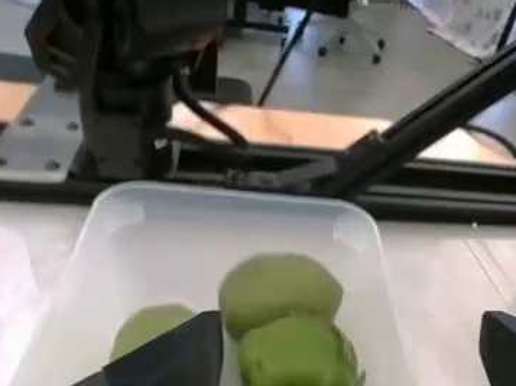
Is the gripper going to be short of the green fruit located at (281, 285) even after moving 15 centimetres in the direction it points? Yes or no?
=> No
Tell me if the green fruit located at (281, 285) is further right than the fingers. Yes or no?
=> No
